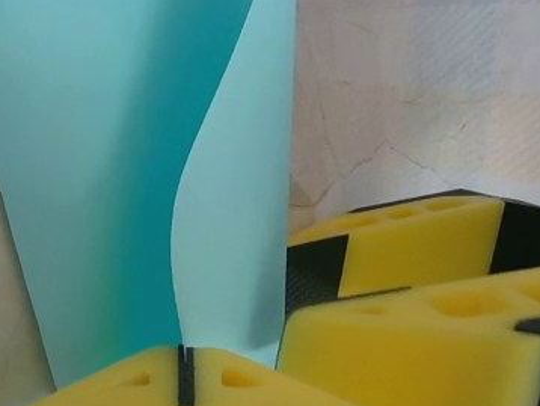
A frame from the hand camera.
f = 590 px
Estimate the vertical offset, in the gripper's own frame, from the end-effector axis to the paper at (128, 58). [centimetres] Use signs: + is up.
4.4
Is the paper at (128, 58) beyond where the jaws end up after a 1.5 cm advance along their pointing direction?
yep
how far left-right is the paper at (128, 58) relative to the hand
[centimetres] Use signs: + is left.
1.0
